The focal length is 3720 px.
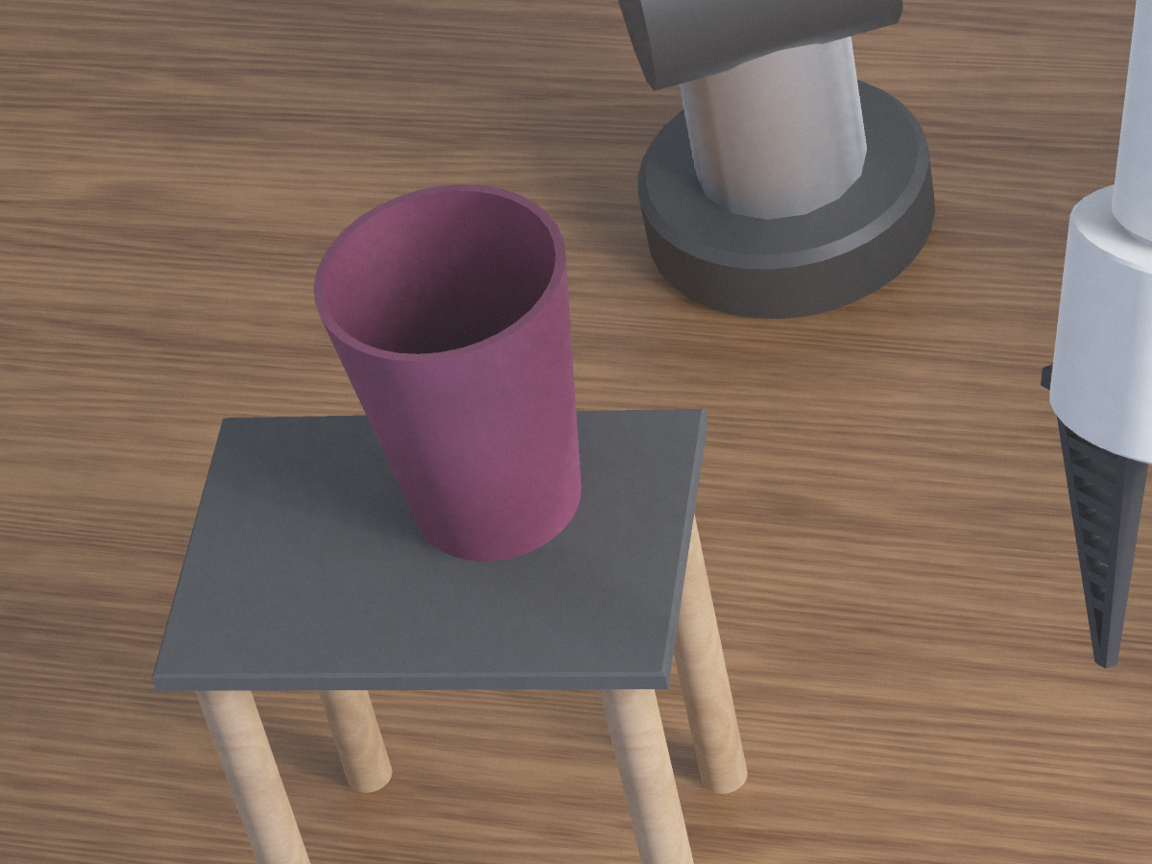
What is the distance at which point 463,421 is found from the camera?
1113 millimetres

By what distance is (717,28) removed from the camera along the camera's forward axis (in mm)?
1380

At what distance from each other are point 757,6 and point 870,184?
0.400 ft

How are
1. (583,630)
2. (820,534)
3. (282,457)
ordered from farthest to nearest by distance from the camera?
1. (820,534)
2. (282,457)
3. (583,630)

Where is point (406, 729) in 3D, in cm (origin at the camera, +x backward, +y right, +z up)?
(-135.9, -6.2, -10.9)

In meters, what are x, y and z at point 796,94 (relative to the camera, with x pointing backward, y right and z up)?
(-1.425, 0.084, 0.129)

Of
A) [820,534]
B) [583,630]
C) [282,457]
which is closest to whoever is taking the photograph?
[583,630]

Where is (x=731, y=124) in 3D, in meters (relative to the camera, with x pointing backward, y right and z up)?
(-1.438, 0.060, 0.119)

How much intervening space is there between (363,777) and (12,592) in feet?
0.616

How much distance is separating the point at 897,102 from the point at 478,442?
1.440ft

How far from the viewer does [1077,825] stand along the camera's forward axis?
1.279 m

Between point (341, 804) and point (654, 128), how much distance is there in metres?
0.370

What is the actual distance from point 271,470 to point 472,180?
0.377m

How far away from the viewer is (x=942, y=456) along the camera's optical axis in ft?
4.630

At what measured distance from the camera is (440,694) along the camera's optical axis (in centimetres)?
136.8

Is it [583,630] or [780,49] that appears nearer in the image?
[583,630]

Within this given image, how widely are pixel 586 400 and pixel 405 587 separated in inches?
12.14

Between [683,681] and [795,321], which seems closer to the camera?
[683,681]

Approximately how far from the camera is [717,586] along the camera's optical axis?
1384mm

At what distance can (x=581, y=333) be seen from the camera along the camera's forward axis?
1.491 metres

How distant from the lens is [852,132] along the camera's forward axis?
1460 mm

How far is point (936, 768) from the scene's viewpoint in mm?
1306

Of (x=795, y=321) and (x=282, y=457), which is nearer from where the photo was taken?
(x=282, y=457)
